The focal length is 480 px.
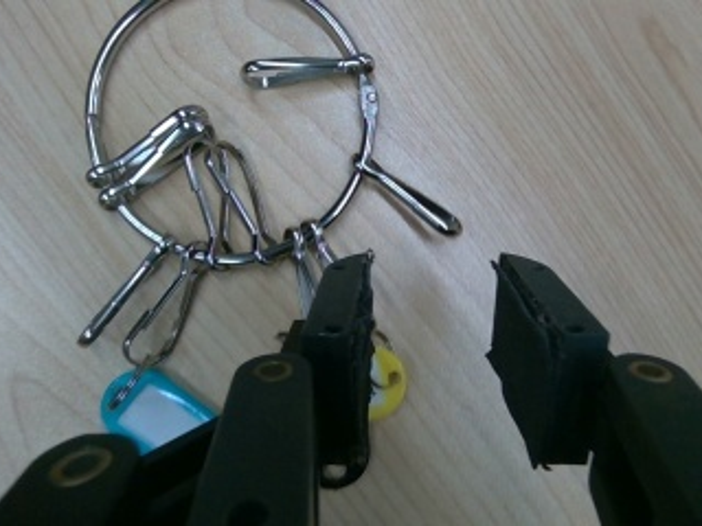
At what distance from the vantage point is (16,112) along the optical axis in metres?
0.147

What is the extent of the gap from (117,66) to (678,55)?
0.177 metres

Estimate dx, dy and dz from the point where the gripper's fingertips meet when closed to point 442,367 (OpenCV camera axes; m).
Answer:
(0.009, 0.025, 0.033)

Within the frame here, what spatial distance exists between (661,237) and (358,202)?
98mm

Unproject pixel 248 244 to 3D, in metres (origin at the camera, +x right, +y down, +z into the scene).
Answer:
(-0.030, -0.006, 0.146)

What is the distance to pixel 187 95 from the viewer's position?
0.148 m

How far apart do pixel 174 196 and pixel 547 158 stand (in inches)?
4.53

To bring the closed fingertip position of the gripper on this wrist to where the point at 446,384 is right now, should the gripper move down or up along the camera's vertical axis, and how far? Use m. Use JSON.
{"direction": "down", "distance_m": 0.031}

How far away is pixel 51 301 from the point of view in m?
0.145

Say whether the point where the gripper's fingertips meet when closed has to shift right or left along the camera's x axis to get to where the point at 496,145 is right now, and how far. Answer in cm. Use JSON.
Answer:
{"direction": "right", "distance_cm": 2.7}

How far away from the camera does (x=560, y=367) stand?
70 millimetres

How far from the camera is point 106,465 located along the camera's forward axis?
2.27 inches

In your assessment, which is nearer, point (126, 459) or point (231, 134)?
point (126, 459)

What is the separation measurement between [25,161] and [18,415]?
7.3cm

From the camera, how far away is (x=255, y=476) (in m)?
0.053

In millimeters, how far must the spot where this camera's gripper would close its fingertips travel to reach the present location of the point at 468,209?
46

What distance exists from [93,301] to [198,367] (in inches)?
1.41

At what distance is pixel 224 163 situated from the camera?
0.146 metres

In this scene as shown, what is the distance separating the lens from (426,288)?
145 millimetres

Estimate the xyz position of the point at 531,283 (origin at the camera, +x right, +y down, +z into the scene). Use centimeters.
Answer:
(3.4, 0.4, 8.6)

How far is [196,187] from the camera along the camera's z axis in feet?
0.480

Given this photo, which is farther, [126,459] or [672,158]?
[672,158]

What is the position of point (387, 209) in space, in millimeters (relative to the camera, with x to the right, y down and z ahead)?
(11, -17, 146)

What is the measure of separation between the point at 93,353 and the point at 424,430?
10.0 centimetres
